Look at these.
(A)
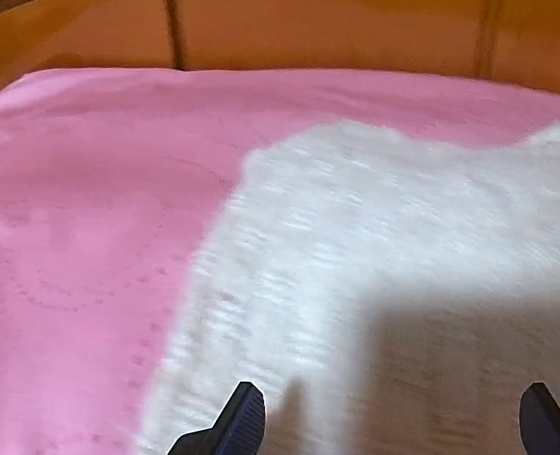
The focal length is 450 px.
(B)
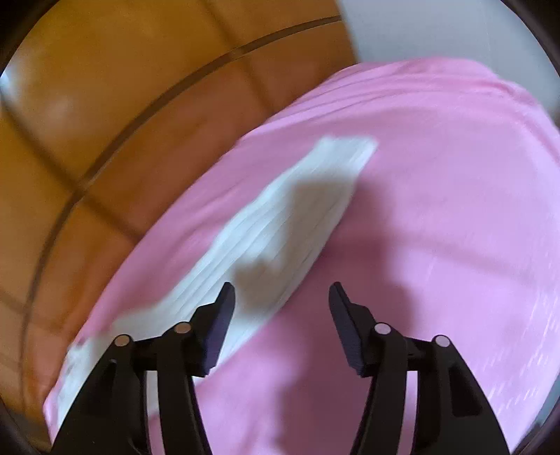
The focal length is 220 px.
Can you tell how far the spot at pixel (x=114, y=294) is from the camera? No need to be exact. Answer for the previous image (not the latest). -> The camera is 22 centimetres from the spot at pixel (x=114, y=294).
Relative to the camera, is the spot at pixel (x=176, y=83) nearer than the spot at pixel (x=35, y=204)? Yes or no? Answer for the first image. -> No.
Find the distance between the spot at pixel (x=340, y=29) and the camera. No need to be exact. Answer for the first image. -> I'd estimate 49 centimetres.
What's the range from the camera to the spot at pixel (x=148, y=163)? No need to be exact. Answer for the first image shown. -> The depth is 33 centimetres.
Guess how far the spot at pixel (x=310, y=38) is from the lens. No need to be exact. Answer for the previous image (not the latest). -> 51 centimetres.
